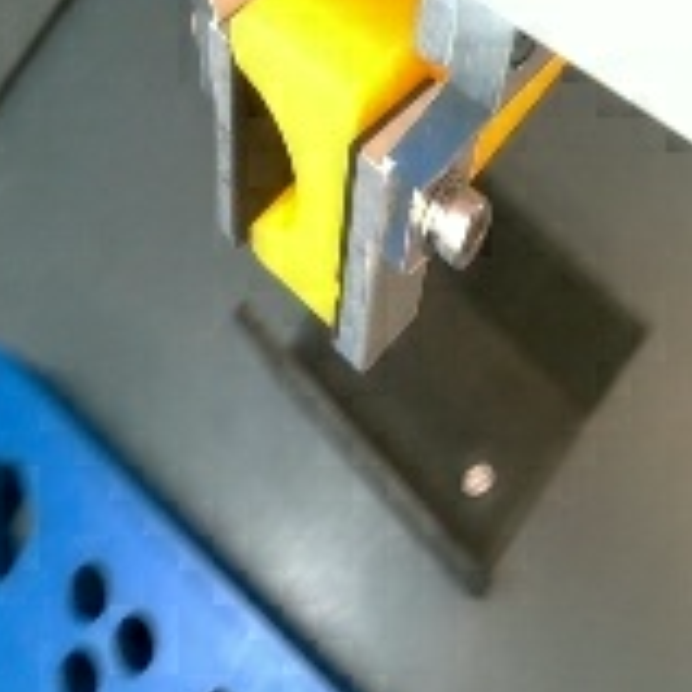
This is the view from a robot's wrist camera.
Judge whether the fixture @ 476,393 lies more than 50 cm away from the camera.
No
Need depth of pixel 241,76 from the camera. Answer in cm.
That's 13.3 cm.
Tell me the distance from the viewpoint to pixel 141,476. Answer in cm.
Depth: 31.8 cm.
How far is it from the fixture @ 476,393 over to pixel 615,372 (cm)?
5.6 cm or so.
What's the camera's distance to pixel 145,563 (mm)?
270 mm or so.
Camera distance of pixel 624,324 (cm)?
Roughly 28.1 cm from the viewpoint.
